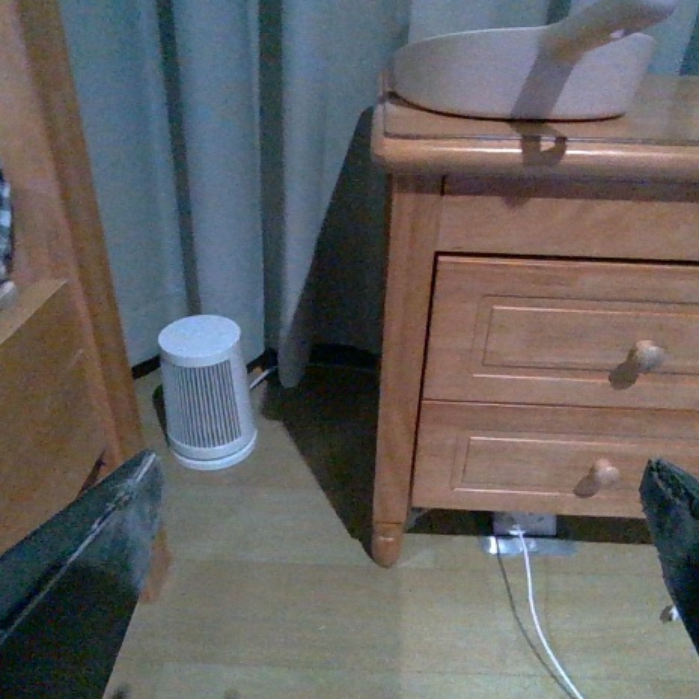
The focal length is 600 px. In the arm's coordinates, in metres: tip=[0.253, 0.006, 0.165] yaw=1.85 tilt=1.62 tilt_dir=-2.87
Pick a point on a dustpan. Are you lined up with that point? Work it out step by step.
Dustpan: at (500, 74)
Going straight down, the gripper lands: below the picture
Gap right in the picture ~ 0.109 m
Gap up in the picture ~ 0.413 m
Picture right, in the arm's axes = (cos(yaw), sin(yaw)) = (cos(1.85), sin(1.85)) = (-0.276, 0.961)
Picture up, in the arm's axes = (-sin(yaw), cos(yaw)) = (-0.961, -0.276)
Move = gap right * picture right + gap up * picture up = 0.109 * (-0.276, 0.961) + 0.413 * (-0.961, -0.276) = (-0.427, -0.009) m
Goal = tip + move = (0.253, 0.006) + (-0.427, -0.009) = (-0.174, -0.003) m
Distance to move = sqrt((-0.427)**2 + (-0.009)**2) = 0.427 m
Lined up (within 0.02 m)? 0.427 >= 0.02, so no
